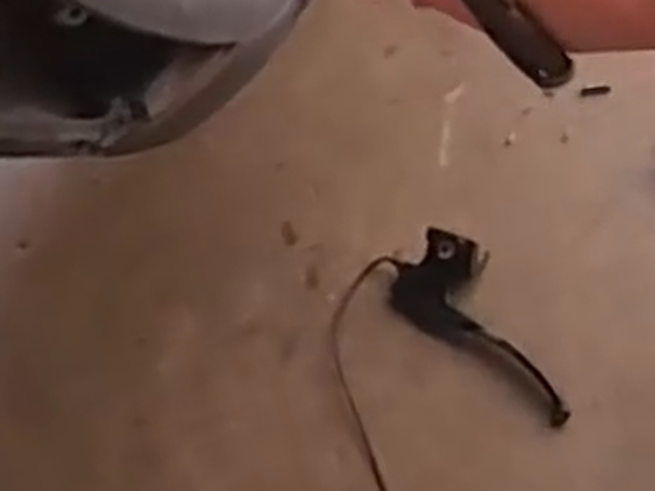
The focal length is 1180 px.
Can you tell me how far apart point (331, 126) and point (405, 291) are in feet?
0.556

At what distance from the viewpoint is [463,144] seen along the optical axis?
100.6 centimetres

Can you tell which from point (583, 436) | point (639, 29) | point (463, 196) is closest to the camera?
point (639, 29)

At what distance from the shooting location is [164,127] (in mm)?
677

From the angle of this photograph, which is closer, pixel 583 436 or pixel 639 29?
pixel 639 29

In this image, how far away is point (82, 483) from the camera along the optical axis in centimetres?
90.9

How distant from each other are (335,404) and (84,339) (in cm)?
20.5

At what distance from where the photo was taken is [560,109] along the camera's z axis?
1.018m

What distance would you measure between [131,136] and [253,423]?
321 millimetres

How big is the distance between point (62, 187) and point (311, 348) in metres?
0.253

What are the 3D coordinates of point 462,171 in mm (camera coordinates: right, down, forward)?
(114, -63, 996)

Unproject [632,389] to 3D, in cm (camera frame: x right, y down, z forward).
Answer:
(23.7, 11.2, 89.6)

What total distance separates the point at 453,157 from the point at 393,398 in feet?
0.723

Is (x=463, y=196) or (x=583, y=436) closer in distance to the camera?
(x=583, y=436)

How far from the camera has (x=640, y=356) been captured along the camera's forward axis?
908 millimetres

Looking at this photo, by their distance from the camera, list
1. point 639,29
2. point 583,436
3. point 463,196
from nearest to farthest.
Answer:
point 639,29, point 583,436, point 463,196

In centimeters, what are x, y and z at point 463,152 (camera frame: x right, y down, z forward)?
(11.6, -7.9, 100.2)

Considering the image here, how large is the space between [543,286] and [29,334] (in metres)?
0.406

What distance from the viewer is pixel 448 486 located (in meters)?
0.877

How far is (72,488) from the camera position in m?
0.906

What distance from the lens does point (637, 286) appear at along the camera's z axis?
934mm

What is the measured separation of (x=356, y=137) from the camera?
1018 millimetres
